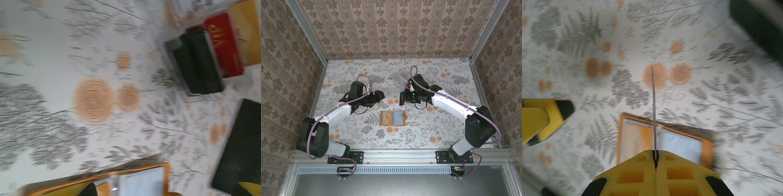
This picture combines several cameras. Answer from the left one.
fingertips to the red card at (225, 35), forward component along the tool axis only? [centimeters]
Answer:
Approximately 19.6 centimeters
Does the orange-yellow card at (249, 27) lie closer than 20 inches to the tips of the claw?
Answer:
Yes
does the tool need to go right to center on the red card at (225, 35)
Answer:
Yes
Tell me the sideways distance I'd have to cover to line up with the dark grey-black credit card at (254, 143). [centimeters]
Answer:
Right 7.7 centimeters
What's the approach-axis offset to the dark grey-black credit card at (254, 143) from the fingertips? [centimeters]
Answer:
Approximately 8.1 centimeters
